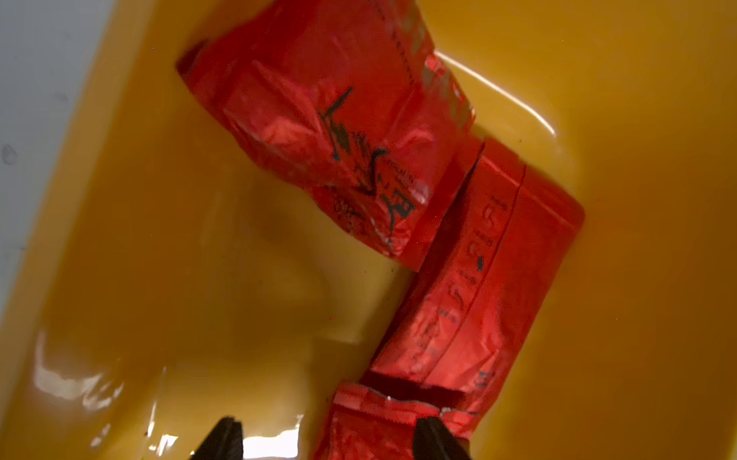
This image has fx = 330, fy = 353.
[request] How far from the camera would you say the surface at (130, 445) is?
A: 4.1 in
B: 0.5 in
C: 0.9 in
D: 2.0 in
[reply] A
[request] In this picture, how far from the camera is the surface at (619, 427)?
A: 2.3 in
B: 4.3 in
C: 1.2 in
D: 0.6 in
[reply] B
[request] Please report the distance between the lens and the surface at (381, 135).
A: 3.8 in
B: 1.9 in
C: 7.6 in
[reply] A
